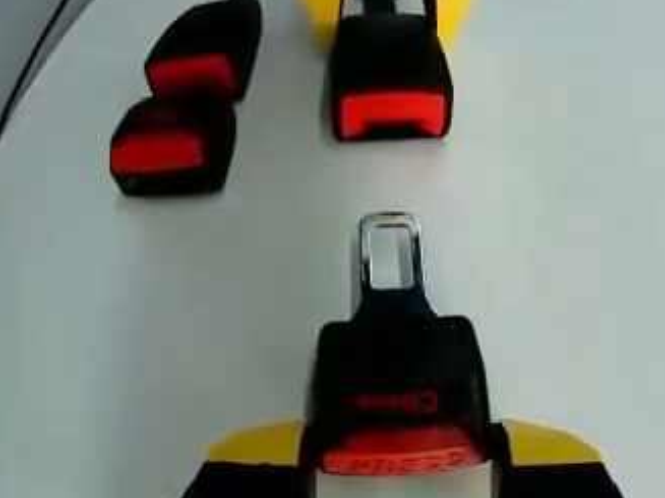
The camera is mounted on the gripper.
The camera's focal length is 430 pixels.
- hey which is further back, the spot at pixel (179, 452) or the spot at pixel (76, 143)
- It's the spot at pixel (76, 143).
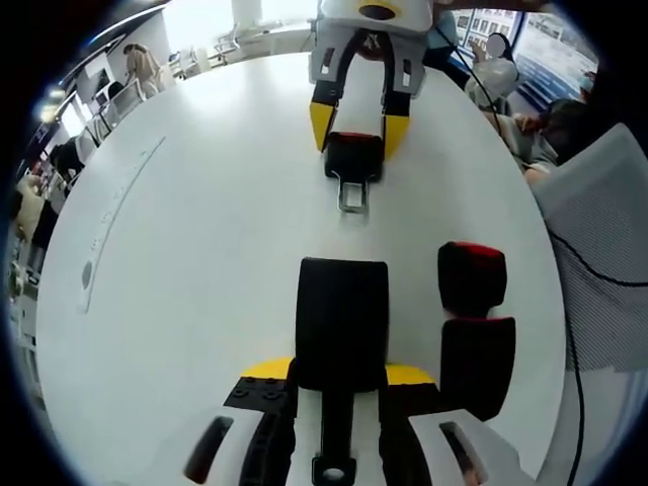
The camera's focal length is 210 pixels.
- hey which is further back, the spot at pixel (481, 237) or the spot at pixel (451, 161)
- It's the spot at pixel (451, 161).
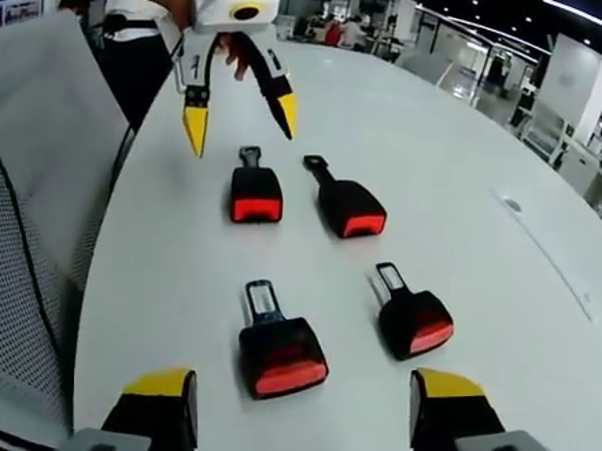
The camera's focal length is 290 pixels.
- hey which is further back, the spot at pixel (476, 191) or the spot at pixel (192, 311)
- It's the spot at pixel (476, 191).
